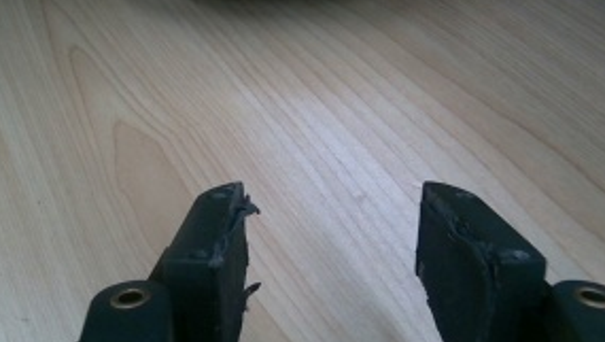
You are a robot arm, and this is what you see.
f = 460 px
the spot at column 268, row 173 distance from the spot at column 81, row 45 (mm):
124
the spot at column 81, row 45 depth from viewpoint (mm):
226
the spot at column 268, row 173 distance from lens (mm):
177
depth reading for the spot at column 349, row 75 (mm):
195
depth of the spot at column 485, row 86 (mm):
183
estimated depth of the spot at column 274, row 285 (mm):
154
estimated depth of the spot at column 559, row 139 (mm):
167
